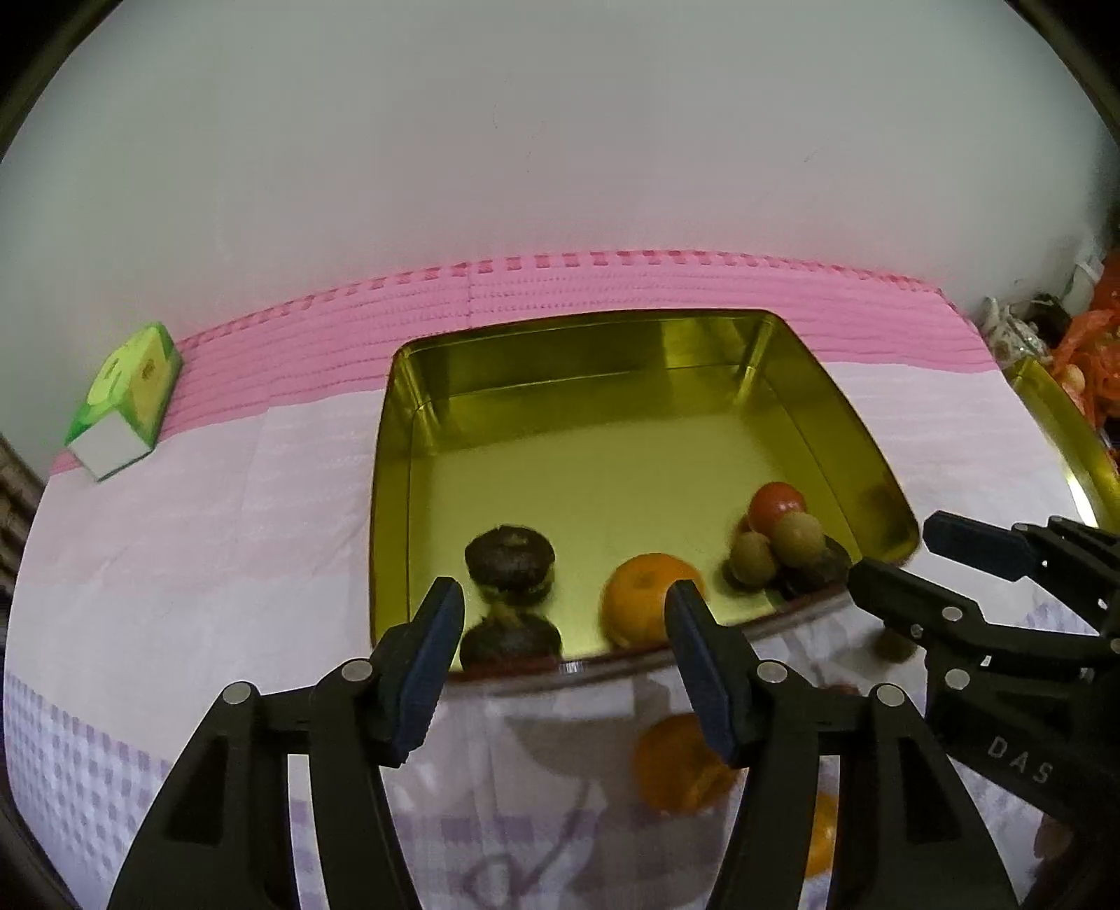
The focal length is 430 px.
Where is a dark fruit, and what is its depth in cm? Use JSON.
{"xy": [511, 561], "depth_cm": 16.6}
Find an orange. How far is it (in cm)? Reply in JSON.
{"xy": [678, 775], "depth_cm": 11.6}
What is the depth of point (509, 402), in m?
0.255
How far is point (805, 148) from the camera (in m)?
0.276
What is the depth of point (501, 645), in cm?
14.2
